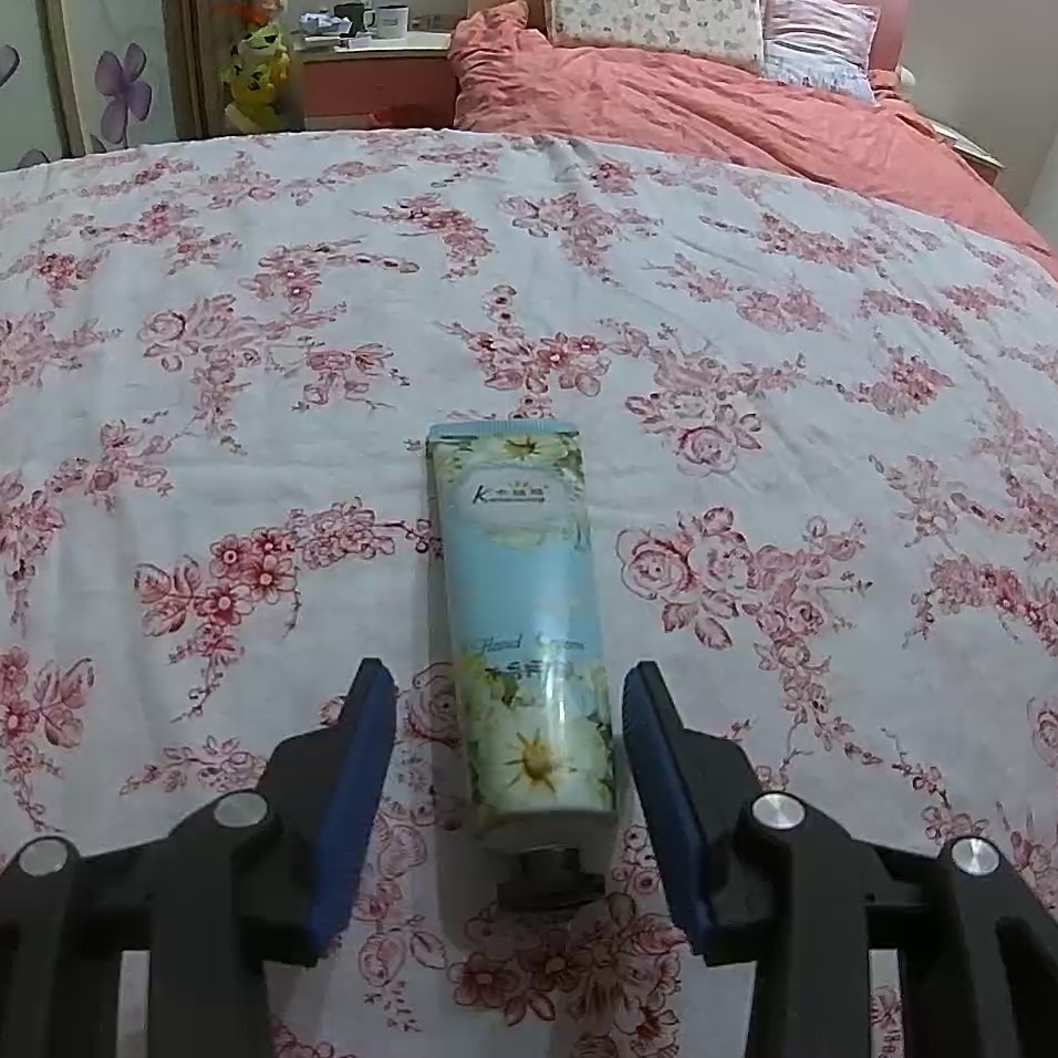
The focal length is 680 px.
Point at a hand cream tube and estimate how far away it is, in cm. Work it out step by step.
Position in the image: (527, 632)
Endpoints: (451, 672), (602, 653)
Size in the image = √((602 - 451)² + (672 - 653)²) = 152 px
Real size ≈ 2.7 cm
Depth = focal length · real size / size in the image = 680 · 2.7 / 152 = 12.1 cm
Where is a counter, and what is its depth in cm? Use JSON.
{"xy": [73, 466], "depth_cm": 15.4}
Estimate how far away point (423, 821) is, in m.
0.112
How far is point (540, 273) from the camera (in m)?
0.226
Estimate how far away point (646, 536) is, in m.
0.157
